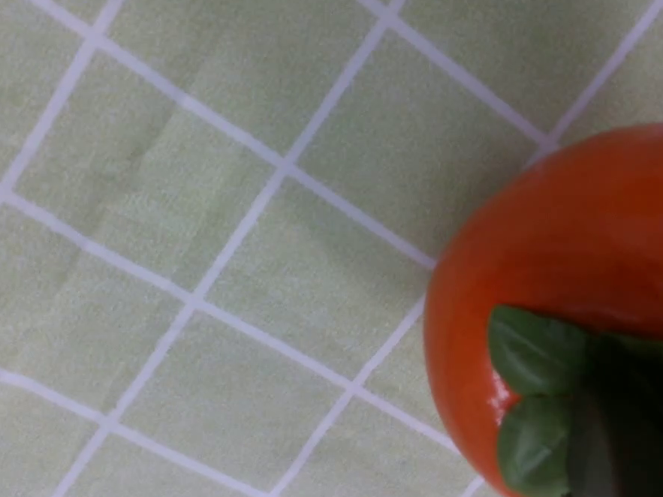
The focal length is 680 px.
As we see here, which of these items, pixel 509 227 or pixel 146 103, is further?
pixel 146 103

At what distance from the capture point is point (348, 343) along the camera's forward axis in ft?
0.560

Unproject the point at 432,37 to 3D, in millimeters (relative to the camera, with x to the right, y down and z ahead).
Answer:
(22, -46, 148)

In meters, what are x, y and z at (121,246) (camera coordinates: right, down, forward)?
(-0.048, 0.000, 0.158)

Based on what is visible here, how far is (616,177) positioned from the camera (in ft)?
0.341

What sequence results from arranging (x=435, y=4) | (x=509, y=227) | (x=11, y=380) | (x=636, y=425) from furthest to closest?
(x=11, y=380) → (x=435, y=4) → (x=509, y=227) → (x=636, y=425)

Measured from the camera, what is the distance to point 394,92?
15.1 cm

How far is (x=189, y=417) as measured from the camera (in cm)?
17.4

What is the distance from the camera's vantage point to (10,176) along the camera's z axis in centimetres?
15.1

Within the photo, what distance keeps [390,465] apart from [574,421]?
0.092 metres

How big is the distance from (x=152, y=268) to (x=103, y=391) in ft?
0.116

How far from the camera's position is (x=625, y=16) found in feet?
0.493

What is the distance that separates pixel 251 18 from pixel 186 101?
0.022 meters

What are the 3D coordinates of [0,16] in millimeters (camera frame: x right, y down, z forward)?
(-67, -47, 140)

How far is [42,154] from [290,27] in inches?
2.37

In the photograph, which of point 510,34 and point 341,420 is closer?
point 510,34

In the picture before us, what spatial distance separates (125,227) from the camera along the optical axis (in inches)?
6.16

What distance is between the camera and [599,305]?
9.9 centimetres

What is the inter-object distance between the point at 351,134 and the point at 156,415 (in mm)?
86

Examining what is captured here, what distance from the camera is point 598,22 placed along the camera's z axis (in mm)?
150

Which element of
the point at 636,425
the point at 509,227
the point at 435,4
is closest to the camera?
the point at 636,425

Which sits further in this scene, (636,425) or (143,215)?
(143,215)
